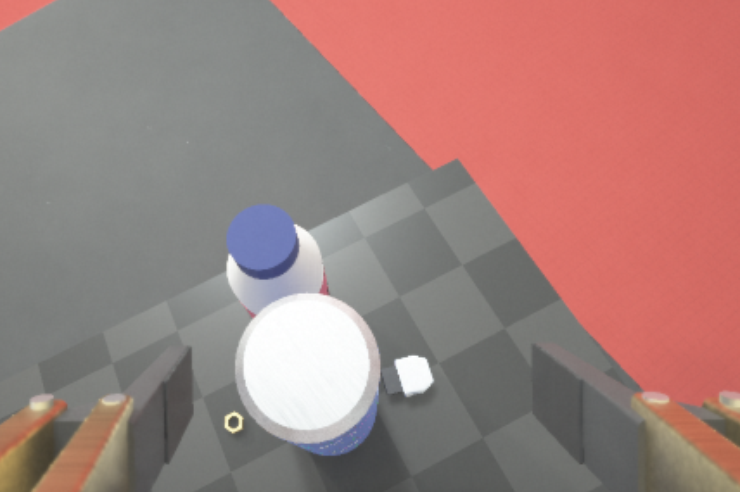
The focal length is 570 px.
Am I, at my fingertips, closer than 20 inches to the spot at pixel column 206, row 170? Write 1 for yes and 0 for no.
1
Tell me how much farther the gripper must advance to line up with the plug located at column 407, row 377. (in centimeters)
15.1 centimeters
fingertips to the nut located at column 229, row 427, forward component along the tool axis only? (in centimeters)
15.1 centimeters
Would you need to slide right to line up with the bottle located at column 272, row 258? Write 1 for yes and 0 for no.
0
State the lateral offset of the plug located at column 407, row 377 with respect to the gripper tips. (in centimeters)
right 3.9 centimeters
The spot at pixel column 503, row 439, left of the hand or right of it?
right
